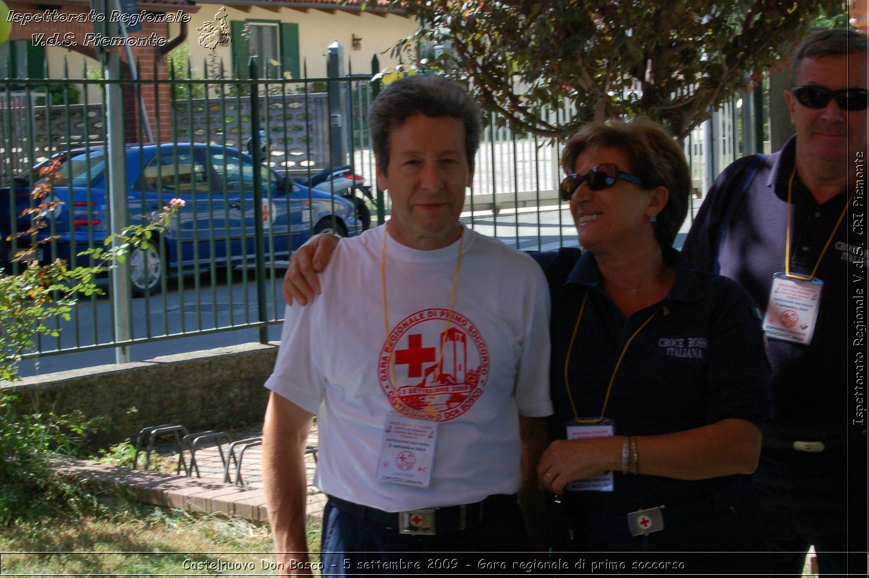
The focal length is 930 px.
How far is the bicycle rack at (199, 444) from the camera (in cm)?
564.5
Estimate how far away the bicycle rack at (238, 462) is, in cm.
511.3
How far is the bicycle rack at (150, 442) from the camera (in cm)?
574.6
